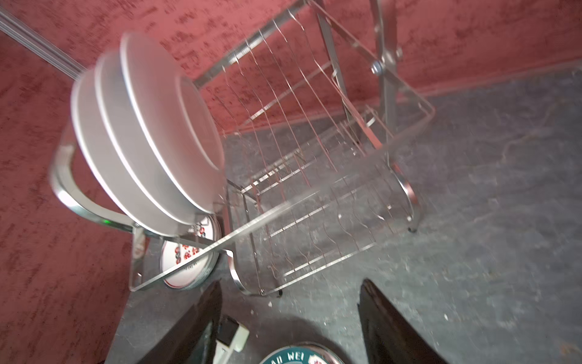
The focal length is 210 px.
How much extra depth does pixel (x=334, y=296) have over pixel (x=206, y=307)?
roughly 13.4 in
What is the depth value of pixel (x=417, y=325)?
roughly 14.0 in
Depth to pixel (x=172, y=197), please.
roughly 7.1 in
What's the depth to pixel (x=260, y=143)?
roughly 26.8 in
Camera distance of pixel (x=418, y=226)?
roughly 16.0 in
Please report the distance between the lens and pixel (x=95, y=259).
roughly 24.5 in
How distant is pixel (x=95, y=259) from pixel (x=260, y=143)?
roughly 23.9 in
